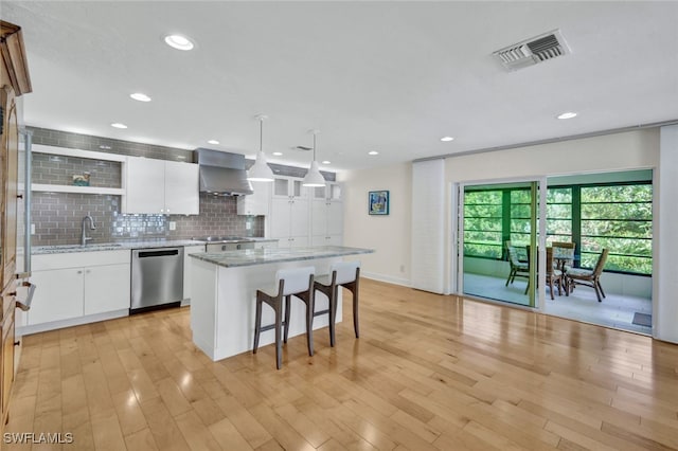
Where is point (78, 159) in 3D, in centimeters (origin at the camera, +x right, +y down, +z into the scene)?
(-349, -89, 418)

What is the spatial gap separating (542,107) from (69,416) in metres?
4.60

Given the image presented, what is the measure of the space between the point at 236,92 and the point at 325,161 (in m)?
3.37

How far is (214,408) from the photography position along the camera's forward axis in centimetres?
218

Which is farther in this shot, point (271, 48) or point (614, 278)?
point (614, 278)

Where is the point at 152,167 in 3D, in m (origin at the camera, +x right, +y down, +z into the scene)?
(-2.71, -0.84, 4.51)

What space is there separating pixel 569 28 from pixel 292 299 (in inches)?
126

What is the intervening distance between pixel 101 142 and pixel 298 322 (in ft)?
12.3

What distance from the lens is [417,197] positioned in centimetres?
583

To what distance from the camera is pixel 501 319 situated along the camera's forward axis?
4.18 m

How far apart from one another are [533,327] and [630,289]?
3.31 meters

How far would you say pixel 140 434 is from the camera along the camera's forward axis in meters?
1.91

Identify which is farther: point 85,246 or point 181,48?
point 85,246

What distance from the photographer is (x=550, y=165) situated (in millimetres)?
4320

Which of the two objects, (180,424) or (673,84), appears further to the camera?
(673,84)

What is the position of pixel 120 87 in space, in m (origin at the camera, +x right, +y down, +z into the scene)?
(-1.89, -1.19, 2.69)

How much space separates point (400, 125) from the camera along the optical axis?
3688 millimetres

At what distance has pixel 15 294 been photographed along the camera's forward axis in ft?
6.62

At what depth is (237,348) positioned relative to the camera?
9.98ft

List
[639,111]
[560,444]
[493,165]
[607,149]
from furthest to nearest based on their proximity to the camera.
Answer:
[493,165] > [607,149] > [639,111] > [560,444]

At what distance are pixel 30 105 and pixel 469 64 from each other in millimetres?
4156

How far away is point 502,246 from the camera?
16.7 feet

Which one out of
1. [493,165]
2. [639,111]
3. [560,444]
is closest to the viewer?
[560,444]
